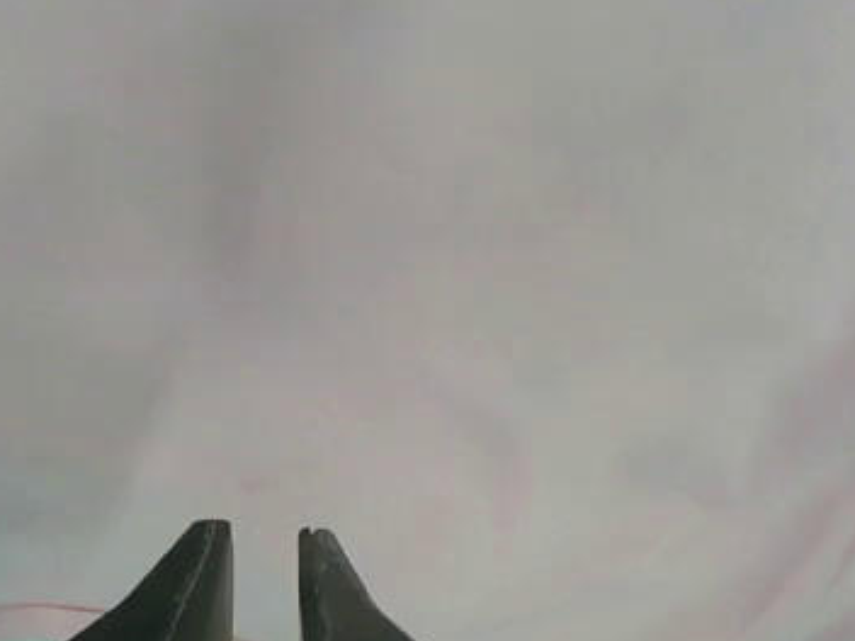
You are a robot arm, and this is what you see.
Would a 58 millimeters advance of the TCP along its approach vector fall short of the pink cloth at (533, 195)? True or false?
True.
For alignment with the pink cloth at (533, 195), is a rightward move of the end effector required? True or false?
True.
